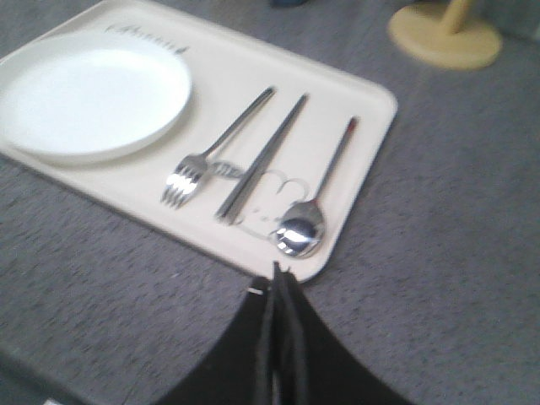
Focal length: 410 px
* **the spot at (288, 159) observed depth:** 37.7 centimeters
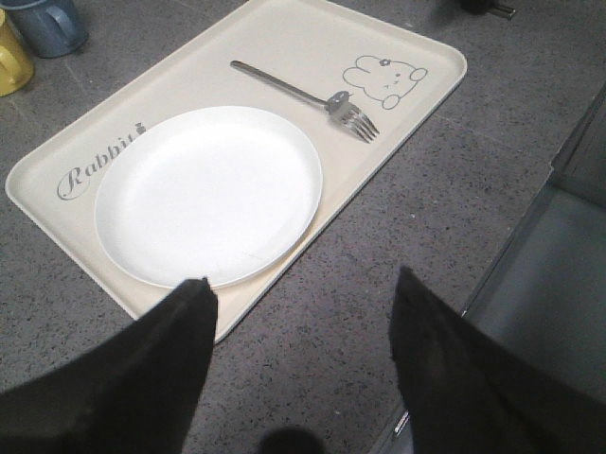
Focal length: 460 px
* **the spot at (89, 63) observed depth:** 52.4 centimeters
